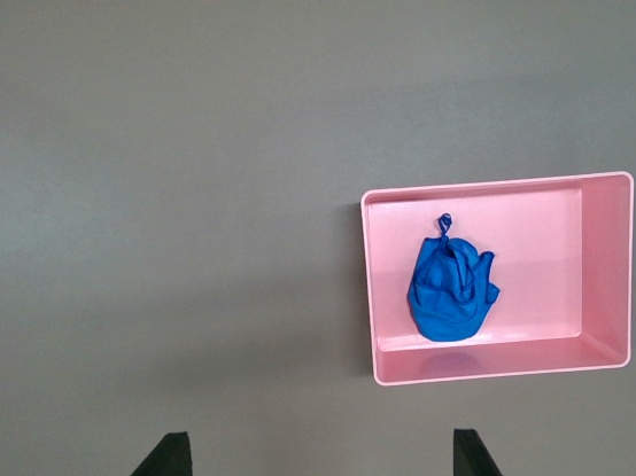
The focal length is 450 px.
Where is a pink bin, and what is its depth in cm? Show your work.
Location: (557, 234)
Endpoints: (368, 288), (630, 269)
Apparent span = sqrt((630 - 368)^2 + (288 - 269)^2) = 263 px
Real span ≈ 33.2 cm
Depth = focal length * real span / apparent span = 450 * 33.2 / 263 = 56.8 cm
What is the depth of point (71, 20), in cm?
57.6
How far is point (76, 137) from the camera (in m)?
0.600
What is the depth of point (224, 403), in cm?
66.1
